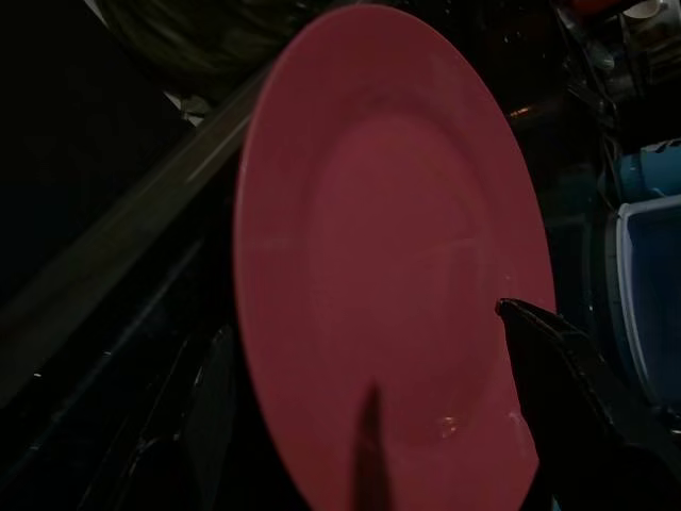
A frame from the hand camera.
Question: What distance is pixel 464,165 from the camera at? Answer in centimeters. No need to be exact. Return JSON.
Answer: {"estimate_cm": 22}

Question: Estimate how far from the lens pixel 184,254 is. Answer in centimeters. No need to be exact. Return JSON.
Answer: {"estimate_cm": 12}

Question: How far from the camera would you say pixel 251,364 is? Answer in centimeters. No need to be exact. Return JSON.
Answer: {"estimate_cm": 10}

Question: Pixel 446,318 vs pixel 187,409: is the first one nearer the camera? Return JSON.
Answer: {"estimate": false}

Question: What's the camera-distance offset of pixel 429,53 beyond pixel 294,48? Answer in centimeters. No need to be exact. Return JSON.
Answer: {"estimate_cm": 6}

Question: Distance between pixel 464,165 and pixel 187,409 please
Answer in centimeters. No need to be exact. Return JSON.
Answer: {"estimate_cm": 18}

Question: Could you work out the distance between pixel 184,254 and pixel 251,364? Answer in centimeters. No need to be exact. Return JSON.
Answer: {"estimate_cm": 4}

